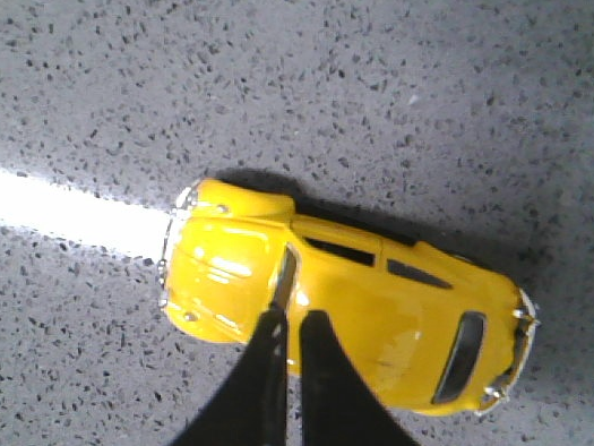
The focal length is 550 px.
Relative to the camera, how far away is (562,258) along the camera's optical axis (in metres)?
0.175

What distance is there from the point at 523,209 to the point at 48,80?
0.522 ft

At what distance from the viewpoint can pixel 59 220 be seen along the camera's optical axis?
0.188m

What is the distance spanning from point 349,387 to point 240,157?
4.28 inches

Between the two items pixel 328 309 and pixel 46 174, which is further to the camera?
pixel 46 174

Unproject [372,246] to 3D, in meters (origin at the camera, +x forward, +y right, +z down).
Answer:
(0.151, 0.021, 0.006)

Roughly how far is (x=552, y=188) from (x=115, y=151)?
0.140 meters

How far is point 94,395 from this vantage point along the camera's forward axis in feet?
0.641

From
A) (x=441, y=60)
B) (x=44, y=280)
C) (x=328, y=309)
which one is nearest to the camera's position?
(x=328, y=309)

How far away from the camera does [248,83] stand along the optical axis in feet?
0.580

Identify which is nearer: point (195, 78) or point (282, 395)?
point (282, 395)

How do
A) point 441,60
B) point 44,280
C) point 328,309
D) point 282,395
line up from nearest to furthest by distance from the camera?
point 282,395
point 328,309
point 441,60
point 44,280

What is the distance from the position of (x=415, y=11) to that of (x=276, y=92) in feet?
0.162

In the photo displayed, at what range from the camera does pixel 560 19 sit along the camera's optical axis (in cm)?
16.7

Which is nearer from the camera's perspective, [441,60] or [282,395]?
[282,395]

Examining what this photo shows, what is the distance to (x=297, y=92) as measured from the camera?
6.93 inches

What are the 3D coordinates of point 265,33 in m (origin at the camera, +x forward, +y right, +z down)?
(0.174, -0.010, -0.060)

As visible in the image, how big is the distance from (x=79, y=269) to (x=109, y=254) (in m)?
0.012

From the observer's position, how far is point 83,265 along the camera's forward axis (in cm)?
18.9

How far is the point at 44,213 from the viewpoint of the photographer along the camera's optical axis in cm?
18.8

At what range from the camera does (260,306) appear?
0.155 m

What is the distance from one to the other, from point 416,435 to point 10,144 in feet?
0.546

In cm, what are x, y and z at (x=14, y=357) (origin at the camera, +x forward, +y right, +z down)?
(19.6, -9.9, 4.7)
